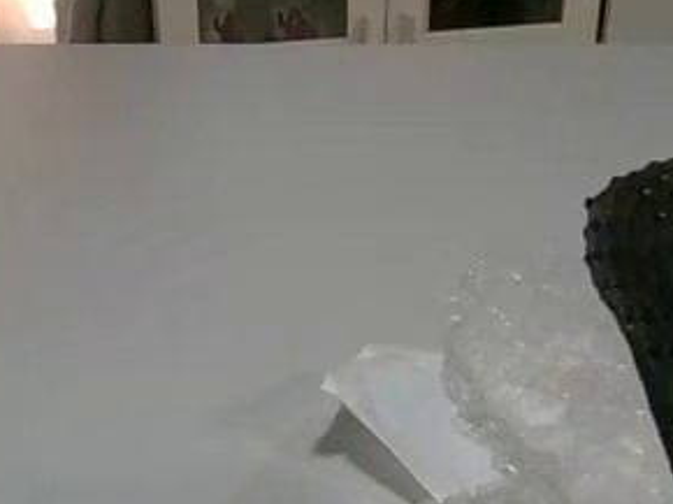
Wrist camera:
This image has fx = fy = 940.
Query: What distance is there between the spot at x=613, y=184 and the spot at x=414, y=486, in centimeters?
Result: 17.7 cm
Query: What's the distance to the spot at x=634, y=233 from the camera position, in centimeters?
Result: 10.1 cm
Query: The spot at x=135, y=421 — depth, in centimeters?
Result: 29.4 cm
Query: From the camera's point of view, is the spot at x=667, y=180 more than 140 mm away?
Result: No
